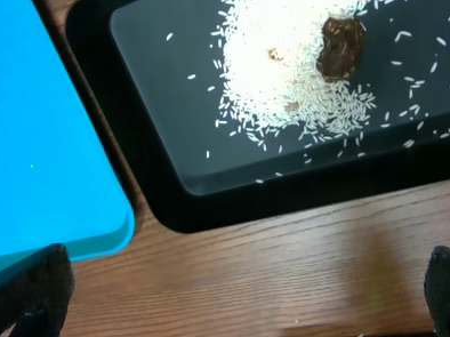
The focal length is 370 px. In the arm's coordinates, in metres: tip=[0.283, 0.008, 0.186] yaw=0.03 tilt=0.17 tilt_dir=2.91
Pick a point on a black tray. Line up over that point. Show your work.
Black tray: pixel (202, 198)
Spot straight below the gripper: (291, 83)
Gap right in the picture ≈ -0.072 m
Gap up in the picture ≈ -0.108 m
Picture right, in the arm's axes = (cos(yaw), sin(yaw)) = (cos(0.03), sin(0.03)) = (1.000, 0.030)
Picture up, in the arm's axes = (-sin(yaw), cos(yaw)) = (-0.030, 1.000)
Move = gap right × picture right + gap up × picture up = -0.072 × (1.000, 0.030) + (-0.108) × (-0.030, 1.000) = (-0.069, -0.110) m
Goal = tip + move = (0.283, 0.008) + (-0.069, -0.110) = (0.214, -0.102) m
Length of the move = √((-0.069)² + (-0.110)²) = 0.130 m
Lined up before the move (within 0.02 m)? 0.130 ≥ 0.02, so no
